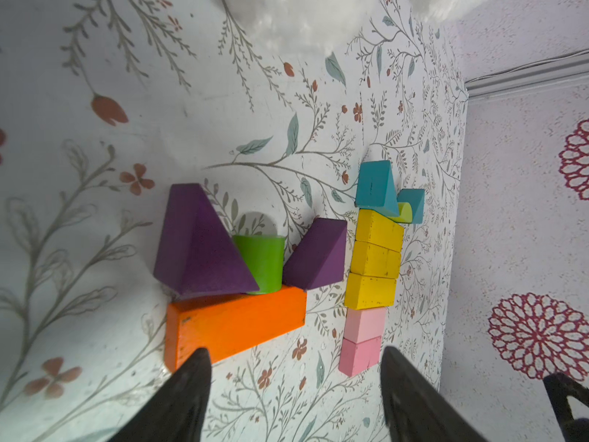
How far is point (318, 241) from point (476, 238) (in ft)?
1.998

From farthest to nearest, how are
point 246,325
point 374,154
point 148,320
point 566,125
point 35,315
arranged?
point 566,125 → point 374,154 → point 246,325 → point 148,320 → point 35,315

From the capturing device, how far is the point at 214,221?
0.104 meters

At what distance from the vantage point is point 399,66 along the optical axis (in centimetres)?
26.7

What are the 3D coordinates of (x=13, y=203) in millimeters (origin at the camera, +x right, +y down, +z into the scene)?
(-87, -5, 79)

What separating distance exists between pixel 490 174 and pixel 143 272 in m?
0.732

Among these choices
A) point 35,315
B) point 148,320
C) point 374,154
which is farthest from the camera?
point 374,154

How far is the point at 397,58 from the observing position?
261mm

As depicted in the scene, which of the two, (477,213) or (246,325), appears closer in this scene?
(246,325)

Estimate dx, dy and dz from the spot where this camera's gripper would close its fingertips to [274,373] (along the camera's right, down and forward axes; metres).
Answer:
(-0.016, 0.046, 0.070)

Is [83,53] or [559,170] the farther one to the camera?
[559,170]

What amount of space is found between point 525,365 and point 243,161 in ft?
2.355

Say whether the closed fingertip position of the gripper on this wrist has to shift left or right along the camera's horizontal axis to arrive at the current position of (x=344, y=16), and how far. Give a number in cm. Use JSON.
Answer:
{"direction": "right", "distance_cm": 2.0}

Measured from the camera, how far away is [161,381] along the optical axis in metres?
0.112

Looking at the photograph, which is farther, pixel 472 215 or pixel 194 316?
pixel 472 215

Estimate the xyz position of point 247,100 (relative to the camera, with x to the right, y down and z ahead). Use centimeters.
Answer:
(-2.6, -6.2, 13.6)

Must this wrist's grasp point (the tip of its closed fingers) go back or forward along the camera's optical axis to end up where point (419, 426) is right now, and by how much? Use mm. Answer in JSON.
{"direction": "back", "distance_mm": 32}

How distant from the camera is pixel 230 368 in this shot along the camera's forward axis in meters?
0.140

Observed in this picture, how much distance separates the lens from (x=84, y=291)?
0.092 meters

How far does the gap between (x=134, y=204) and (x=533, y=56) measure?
748mm

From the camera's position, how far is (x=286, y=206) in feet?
0.537

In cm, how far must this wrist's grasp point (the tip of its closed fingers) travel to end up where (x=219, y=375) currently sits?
6.5

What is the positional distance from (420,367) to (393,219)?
0.983 feet

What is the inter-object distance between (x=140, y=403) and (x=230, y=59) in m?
0.155

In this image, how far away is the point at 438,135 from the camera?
1.264ft

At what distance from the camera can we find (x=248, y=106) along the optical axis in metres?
0.136

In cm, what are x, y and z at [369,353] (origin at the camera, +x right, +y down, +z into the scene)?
(7.4, 12.3, 24.5)
